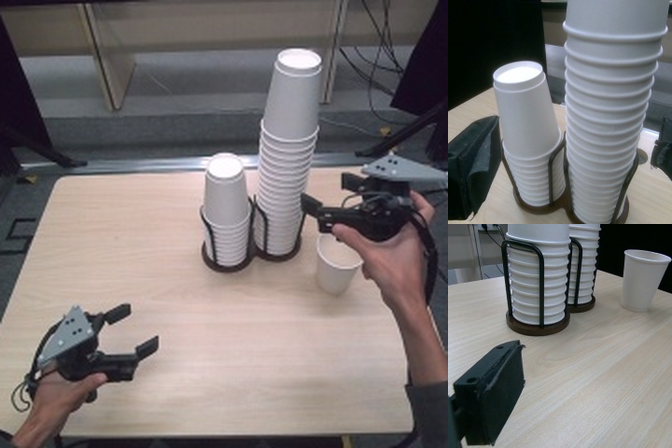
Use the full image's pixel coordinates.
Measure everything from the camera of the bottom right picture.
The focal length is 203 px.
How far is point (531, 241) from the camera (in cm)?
24.5
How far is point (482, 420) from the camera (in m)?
0.07
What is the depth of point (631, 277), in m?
0.38
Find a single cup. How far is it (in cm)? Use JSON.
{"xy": [643, 280], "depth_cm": 37.7}
